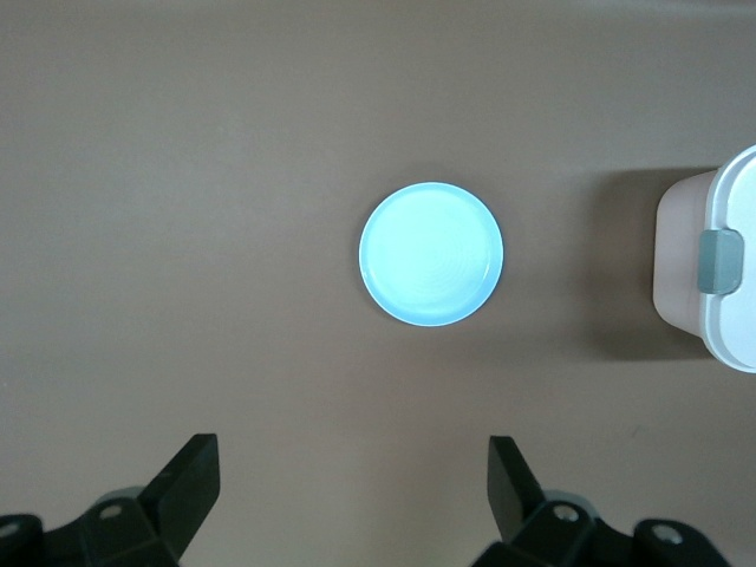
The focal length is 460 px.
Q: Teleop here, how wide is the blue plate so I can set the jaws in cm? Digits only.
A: 18.7
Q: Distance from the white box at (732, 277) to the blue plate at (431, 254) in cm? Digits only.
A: 32.5
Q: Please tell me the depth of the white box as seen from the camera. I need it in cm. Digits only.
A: 45.4
